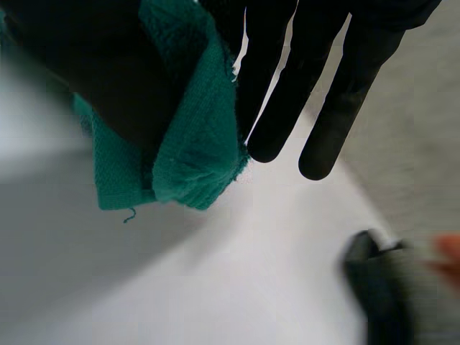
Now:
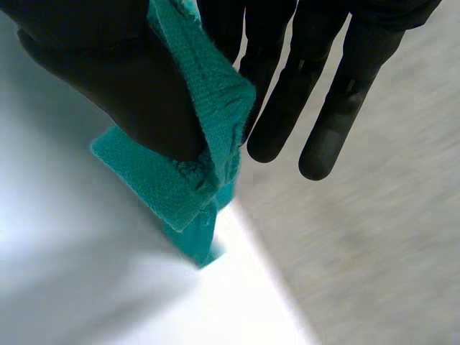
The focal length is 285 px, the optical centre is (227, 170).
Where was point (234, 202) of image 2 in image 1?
hidden
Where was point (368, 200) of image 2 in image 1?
[444, 113]
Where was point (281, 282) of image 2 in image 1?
[362, 188]
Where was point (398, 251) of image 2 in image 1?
out of view
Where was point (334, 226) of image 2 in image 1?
[411, 138]
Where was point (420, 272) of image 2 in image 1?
out of view
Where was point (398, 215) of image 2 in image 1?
out of view
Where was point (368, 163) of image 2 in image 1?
[446, 80]
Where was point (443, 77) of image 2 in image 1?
out of view
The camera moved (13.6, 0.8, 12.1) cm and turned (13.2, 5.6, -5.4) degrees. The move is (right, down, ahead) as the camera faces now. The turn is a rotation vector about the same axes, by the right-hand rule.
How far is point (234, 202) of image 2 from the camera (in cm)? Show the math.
Same point in image 1: hidden, so can't triangulate
Depth ≈ 58.1 cm
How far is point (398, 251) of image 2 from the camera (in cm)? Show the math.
Same point in image 1: out of view, so can't triangulate
Depth ≈ 46.2 cm
